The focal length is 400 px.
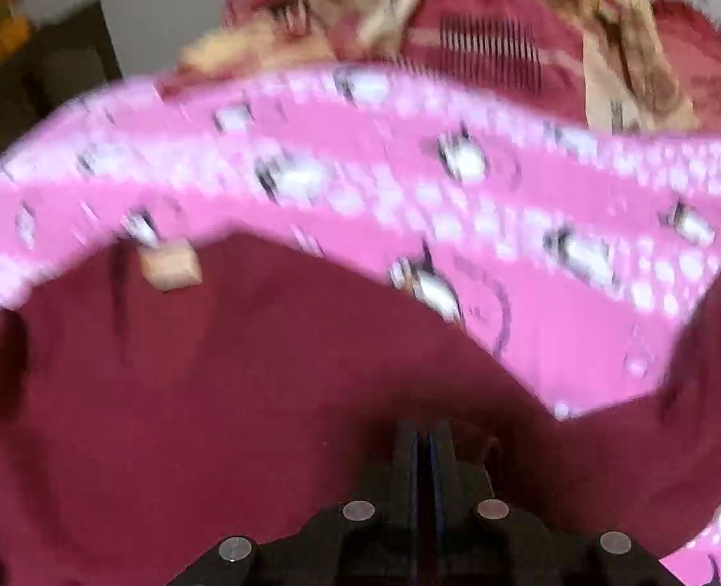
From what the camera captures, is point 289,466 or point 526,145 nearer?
point 289,466

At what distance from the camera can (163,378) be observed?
0.671ft

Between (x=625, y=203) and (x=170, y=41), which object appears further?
(x=170, y=41)

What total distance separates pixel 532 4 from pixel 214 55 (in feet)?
1.411

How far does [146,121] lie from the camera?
32.1 cm

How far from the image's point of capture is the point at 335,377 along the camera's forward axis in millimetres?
174

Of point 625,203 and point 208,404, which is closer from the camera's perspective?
point 208,404

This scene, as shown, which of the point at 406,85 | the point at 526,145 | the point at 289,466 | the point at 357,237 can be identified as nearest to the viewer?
the point at 289,466

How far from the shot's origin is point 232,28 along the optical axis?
412 millimetres

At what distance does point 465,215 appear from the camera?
0.236m

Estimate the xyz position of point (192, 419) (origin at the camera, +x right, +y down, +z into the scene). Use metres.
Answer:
(-0.091, 0.064, 0.190)

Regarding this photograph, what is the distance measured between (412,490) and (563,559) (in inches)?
1.51

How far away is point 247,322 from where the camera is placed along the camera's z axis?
190 millimetres

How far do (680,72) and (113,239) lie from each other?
2.503ft

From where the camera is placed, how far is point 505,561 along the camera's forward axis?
2.33 inches

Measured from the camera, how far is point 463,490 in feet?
0.267

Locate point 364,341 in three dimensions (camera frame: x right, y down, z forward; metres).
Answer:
(0.001, 0.021, 0.173)

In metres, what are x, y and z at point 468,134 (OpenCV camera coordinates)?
(0.080, -0.124, 0.282)

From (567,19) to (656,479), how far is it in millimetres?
602

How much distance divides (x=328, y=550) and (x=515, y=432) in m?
0.111

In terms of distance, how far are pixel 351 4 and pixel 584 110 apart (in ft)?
1.186

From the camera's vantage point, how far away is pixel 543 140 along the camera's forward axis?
28.6cm

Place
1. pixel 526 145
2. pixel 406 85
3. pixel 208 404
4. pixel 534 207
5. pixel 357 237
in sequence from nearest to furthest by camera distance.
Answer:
pixel 208 404 → pixel 357 237 → pixel 534 207 → pixel 526 145 → pixel 406 85
